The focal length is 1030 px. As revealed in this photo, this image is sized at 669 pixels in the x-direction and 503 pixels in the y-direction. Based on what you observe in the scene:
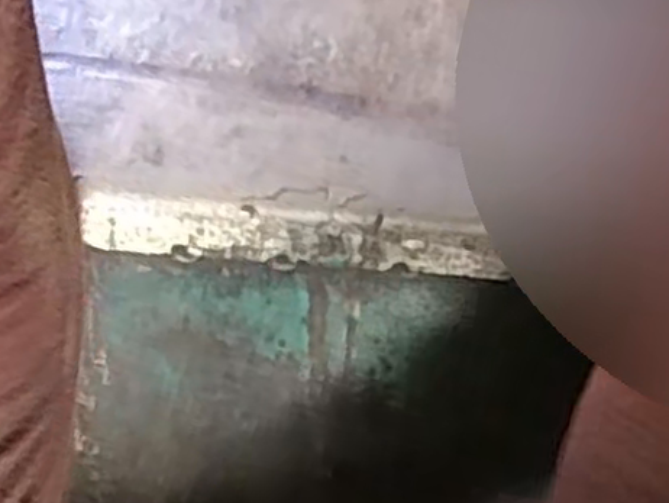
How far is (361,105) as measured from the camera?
37.2 centimetres

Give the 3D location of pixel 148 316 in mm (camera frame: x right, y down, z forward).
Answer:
(-70, 24, 384)

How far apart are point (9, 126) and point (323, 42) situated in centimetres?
12.4

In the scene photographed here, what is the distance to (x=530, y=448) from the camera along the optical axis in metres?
0.397

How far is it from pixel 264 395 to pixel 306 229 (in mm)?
74

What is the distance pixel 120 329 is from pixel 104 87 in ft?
0.298

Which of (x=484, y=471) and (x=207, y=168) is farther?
(x=484, y=471)

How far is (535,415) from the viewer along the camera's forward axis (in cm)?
39.1

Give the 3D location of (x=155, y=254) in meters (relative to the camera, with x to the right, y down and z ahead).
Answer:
(-0.065, 0.001, 0.374)

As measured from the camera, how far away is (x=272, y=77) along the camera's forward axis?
377 mm

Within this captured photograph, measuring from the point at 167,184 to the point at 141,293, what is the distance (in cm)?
4.6

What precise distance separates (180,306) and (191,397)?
4.0cm

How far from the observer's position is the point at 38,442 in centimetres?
32.0

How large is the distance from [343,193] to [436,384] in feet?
0.278

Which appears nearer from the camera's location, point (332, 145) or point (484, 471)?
point (332, 145)

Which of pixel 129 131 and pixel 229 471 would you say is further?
pixel 229 471

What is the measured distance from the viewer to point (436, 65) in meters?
0.377

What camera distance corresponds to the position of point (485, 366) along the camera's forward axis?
385mm

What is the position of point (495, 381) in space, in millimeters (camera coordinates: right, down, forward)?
(60, 48, 387)

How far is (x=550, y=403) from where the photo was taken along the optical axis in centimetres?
38.8

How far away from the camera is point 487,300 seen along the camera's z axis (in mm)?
372
